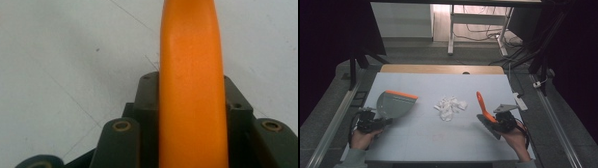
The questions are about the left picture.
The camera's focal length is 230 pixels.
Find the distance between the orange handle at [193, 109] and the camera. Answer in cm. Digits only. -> 7.3
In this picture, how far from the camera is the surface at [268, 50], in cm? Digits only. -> 19.5
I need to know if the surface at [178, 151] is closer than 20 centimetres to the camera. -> Yes
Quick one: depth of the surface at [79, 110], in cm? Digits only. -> 18.6
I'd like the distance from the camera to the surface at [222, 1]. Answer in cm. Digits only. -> 21.8
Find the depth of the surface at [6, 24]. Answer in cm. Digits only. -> 22.3
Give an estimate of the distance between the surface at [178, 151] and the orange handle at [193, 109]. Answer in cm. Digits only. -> 1.4
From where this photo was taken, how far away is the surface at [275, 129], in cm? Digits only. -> 6.8
